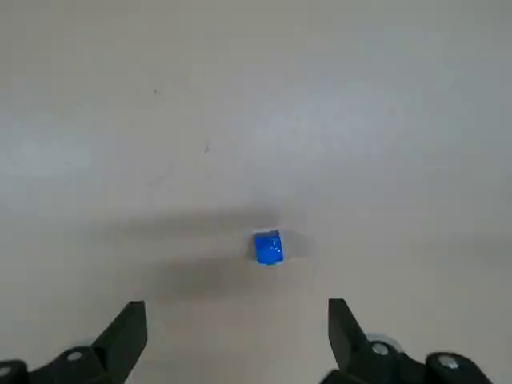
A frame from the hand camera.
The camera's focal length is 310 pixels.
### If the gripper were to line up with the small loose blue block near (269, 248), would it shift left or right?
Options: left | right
right

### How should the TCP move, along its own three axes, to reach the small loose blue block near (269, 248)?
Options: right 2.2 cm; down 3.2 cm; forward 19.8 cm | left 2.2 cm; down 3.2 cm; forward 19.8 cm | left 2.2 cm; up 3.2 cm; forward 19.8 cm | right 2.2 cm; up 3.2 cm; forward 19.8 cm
right 2.2 cm; down 3.2 cm; forward 19.8 cm

